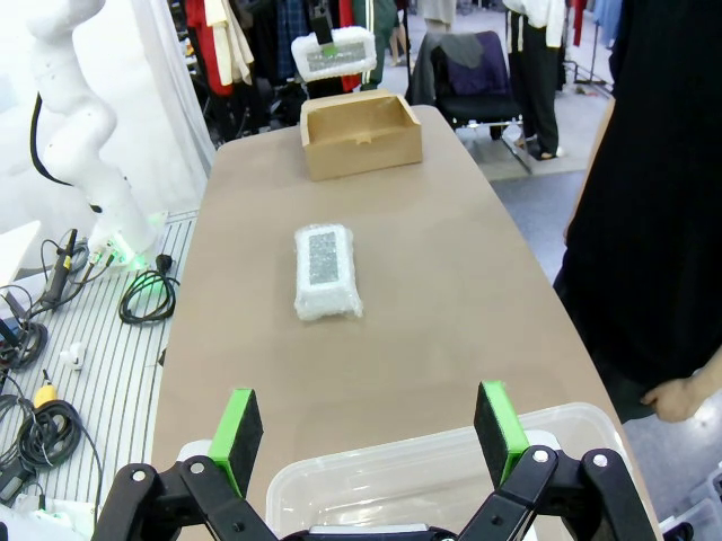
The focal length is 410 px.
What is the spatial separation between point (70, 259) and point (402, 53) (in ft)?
11.60

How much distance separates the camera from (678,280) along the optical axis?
44.8 centimetres

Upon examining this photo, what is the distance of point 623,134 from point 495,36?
2.10 metres

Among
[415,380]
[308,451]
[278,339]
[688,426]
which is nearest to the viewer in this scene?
[308,451]

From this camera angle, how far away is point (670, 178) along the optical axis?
0.42 m

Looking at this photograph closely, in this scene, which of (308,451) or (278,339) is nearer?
(308,451)

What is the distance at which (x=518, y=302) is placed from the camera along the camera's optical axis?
1.850 feet

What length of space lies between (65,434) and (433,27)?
307.9 centimetres

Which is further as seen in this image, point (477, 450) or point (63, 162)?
point (63, 162)

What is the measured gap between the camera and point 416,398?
486mm

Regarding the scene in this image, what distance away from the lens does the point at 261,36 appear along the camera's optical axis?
1666 millimetres

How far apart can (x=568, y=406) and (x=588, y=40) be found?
4.63 m

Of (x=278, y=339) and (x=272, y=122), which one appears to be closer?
(x=278, y=339)

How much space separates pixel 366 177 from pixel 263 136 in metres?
0.38

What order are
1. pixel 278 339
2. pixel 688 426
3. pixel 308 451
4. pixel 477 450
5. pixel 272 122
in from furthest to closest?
pixel 272 122, pixel 688 426, pixel 278 339, pixel 308 451, pixel 477 450

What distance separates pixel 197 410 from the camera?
19.92 inches

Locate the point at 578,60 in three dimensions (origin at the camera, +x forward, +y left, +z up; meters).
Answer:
(3.421, -2.246, 2.261)

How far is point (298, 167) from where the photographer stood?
0.89 m

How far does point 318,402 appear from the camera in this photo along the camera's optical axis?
49.7cm

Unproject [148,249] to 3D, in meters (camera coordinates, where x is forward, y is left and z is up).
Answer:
(0.954, 0.542, 0.074)

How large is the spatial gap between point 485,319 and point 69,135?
891mm

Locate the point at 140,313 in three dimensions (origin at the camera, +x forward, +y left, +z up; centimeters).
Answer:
(82.7, 49.1, -7.8)

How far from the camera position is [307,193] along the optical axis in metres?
0.82
